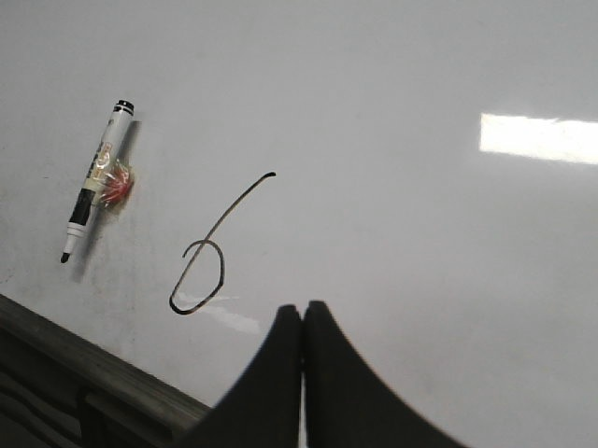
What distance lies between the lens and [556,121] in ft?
0.85

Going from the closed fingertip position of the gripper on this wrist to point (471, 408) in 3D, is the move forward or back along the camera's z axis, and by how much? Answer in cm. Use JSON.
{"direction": "forward", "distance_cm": 11.1}

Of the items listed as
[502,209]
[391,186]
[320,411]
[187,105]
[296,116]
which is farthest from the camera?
[187,105]

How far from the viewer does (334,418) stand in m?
0.07

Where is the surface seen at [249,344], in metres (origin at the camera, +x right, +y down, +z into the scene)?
(-0.033, 0.082, 0.289)

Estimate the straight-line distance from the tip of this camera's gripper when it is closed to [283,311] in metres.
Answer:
0.01

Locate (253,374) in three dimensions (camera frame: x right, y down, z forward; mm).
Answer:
(-9, 28, 81)

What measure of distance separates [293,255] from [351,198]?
0.05 m

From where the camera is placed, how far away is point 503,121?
270 millimetres

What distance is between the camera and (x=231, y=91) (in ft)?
1.25

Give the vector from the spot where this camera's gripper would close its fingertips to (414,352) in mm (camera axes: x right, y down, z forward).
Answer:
(59, 43, 130)

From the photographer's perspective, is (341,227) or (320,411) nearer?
(320,411)

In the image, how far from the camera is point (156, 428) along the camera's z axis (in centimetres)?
29.6

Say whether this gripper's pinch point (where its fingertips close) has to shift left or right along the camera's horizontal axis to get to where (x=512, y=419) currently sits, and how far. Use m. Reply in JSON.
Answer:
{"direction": "right", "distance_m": 0.099}

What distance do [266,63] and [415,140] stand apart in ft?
0.51

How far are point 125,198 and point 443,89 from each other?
0.858 ft

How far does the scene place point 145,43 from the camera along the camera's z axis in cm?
45.6

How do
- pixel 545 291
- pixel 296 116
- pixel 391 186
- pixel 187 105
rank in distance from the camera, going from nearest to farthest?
pixel 545 291
pixel 391 186
pixel 296 116
pixel 187 105

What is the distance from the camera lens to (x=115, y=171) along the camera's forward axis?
1.244 feet

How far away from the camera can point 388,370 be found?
250 mm

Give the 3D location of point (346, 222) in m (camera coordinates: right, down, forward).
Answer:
(0.027, 0.005, 0.288)

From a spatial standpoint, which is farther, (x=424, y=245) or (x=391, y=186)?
(x=391, y=186)

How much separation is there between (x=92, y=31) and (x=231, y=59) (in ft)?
0.68

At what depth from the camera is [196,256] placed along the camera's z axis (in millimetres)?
330

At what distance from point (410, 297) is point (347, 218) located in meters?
0.06

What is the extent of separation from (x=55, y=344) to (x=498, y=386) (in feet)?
1.02
